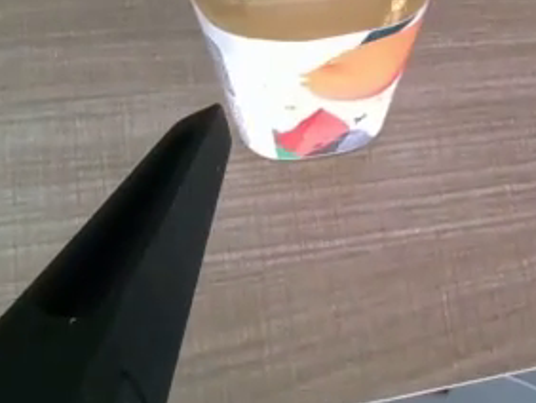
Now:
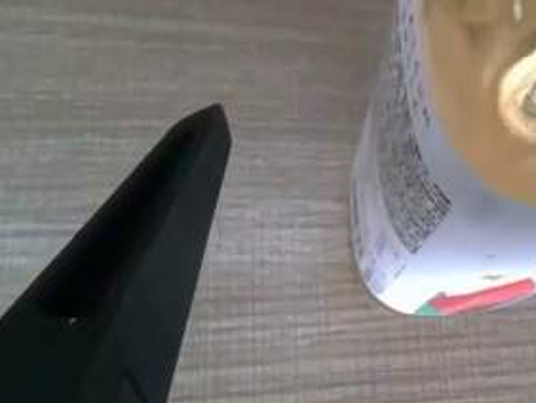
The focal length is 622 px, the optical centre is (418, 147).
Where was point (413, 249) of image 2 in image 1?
[233, 92]
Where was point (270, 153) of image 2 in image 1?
[168, 51]
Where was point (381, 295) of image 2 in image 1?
[255, 148]
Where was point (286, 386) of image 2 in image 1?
hidden
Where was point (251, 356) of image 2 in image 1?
hidden
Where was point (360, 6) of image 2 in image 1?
out of view
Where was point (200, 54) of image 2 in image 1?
out of view
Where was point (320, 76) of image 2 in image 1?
out of view
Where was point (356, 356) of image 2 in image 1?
[243, 196]
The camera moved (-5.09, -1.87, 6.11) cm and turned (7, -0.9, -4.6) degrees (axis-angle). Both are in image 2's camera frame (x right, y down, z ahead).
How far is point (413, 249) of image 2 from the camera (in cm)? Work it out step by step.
Match in image 1: (233, 92)
Lens distortion: small
Corrected for the turn = (233, 92) rotated by (-7, 0.9, 4.6) degrees = (246, 154)
Parallax in x = 246 - 413 = -167 px
Pixels from centre = 246 - 418 = -172 px
Depth = (focal length * move right - pixels from centre * move ahead) / parallax = (622 * (-5.09) - (-172) * 6.11) / (-167) = (-3165.98 - (-1050.92)) / (-167) = -2115.06 / (-167) = 12.7 cm
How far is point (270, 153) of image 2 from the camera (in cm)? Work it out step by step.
Match in image 1: (168, 51)
Lens distortion: small
Corrected for the turn = (168, 51) rotated by (-7, 0.9, 4.6) degrees = (188, 109)
Parallax in x = 188 - 270 = -82 px
Pixels from centre = 188 - 418 = -230 px
Depth = (focal length * move right - pixels from centre * move ahead) / parallax = (622 * (-5.09) - (-230) * 6.11) / (-82) = (-3165.98 - (-1405.3)) / (-82) = -1760.68 / (-82) = 21.5 cm
